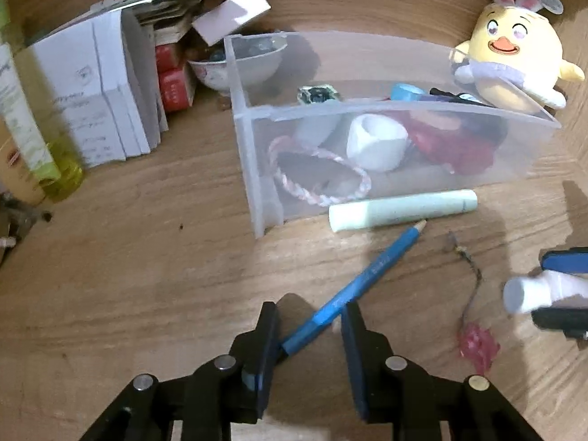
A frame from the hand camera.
**Let's figure out how wide the pale green tube near column 402, row 214 is. Measure in millimeters. Leave out the unit.**
16

**Which would the camera see as farther away: the yellow plush chick near column 514, row 68 or the pale green tube near column 402, row 214?**
yellow plush chick

**What is the distance between the camera and the blue pencil near column 357, row 286? Measure in millimeters. Leave out the unit.**
136

